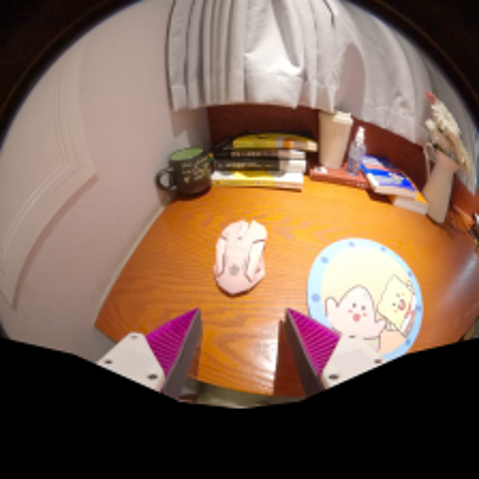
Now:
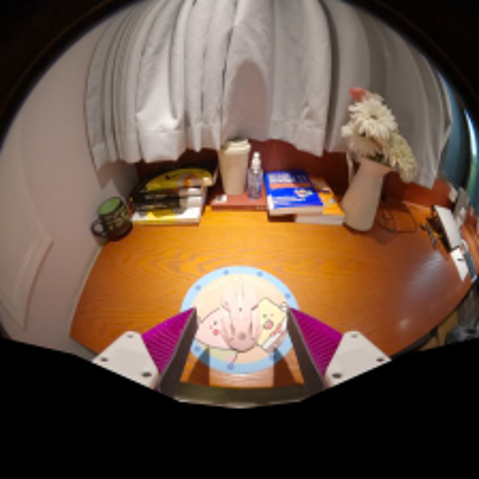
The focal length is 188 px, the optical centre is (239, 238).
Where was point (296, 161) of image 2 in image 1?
[380, 147]
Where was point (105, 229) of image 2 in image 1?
[176, 183]
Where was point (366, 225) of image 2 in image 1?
[441, 218]
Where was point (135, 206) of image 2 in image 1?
[217, 163]
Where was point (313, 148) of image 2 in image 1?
[408, 134]
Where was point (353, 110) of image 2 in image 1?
[435, 109]
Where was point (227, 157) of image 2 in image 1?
[335, 124]
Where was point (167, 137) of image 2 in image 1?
[288, 82]
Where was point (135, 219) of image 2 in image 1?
[217, 177]
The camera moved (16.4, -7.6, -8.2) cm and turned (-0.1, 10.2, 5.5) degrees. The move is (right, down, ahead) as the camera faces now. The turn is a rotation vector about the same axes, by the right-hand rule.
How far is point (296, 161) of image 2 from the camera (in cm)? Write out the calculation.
Match in image 1: (380, 147)
Lens distortion: too large to triangulate
Estimated depth ≈ 57.9 cm
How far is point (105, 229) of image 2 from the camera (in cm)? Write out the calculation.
Match in image 1: (176, 183)
Lens distortion: too large to triangulate
Estimated depth ≈ 41.6 cm
